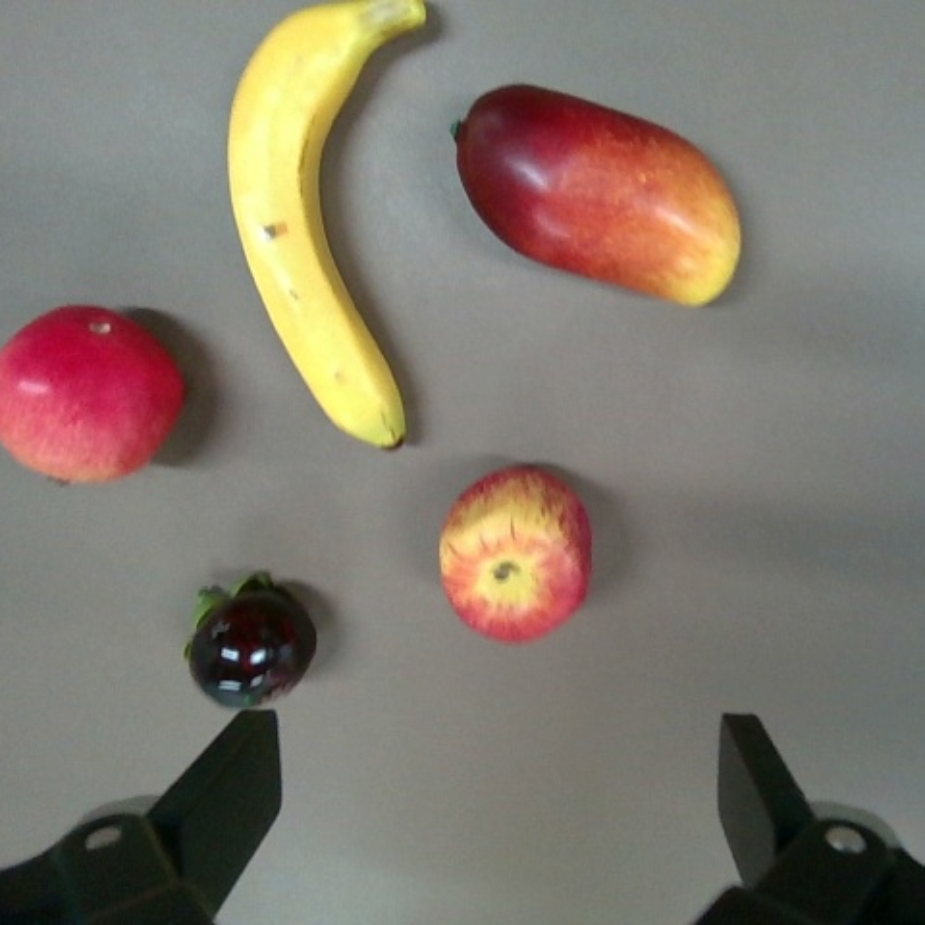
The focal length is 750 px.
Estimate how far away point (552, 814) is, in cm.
42.7
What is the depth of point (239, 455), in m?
0.382
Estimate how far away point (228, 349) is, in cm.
36.6
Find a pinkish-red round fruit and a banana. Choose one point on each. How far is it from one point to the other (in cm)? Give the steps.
Pinkish-red round fruit: at (85, 392), depth ≈ 31.1 cm
Banana: at (290, 184), depth ≈ 30.9 cm
Difference in the image plane ≈ 12.2 cm
Depth difference = 31.1 − 30.9 = 0.2 cm
Distance = √(difference in the image plane² + depth difference²) = √(12.2² + 0.2²) = 12.2 cm
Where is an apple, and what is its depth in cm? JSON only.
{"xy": [515, 555], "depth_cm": 31.3}
